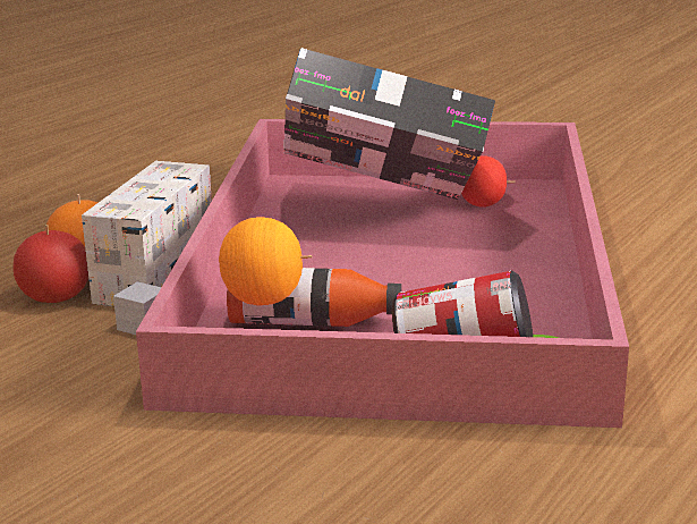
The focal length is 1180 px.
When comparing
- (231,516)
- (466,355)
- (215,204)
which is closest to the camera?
(231,516)

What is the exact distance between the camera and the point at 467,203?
143.3 cm

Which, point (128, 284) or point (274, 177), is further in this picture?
point (274, 177)

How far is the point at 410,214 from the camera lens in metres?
1.402

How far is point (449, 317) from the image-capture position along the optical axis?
39.28 inches

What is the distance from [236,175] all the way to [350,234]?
146mm

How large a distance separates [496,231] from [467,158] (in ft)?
0.417

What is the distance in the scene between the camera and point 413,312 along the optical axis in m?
1.009

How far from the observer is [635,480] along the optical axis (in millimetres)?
899

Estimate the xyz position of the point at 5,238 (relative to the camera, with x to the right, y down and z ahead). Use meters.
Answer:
(-0.396, -0.027, 1.365)

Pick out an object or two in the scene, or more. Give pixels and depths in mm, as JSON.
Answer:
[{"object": "box", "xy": [384, 124], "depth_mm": 1227}, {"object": "bottle", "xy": [321, 301], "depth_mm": 1108}]

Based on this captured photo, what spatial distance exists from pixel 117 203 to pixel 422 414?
0.403m

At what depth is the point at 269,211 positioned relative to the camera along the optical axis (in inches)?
55.93

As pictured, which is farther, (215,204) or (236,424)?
(215,204)

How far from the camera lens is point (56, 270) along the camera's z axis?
45.90 inches

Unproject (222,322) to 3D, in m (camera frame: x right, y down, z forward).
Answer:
(-0.122, 0.059, 1.151)

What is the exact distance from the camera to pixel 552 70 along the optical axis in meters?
2.005

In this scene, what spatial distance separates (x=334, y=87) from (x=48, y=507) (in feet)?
1.798
